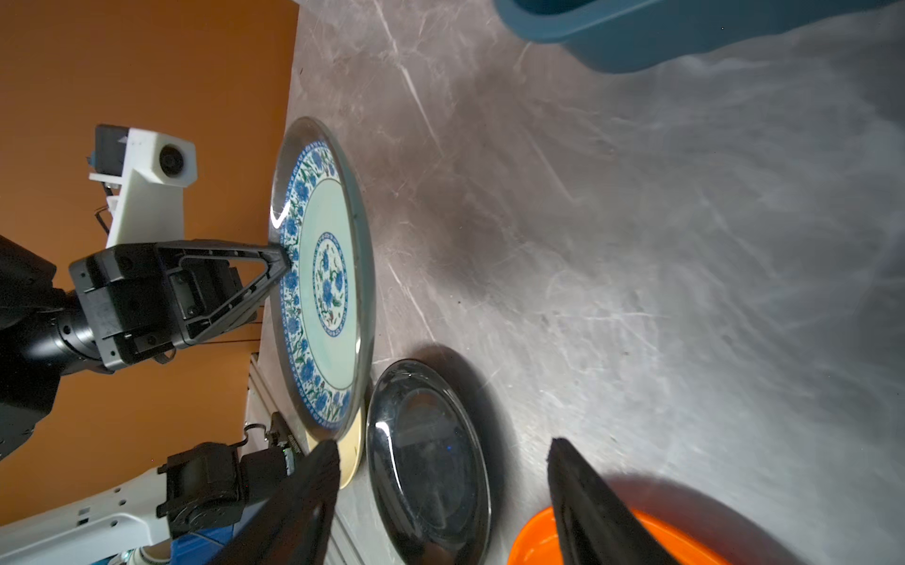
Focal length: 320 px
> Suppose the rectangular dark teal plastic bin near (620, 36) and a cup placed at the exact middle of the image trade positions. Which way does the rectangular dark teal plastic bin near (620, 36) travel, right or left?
Left.
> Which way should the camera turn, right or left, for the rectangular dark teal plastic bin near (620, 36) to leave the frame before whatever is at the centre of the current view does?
Left.
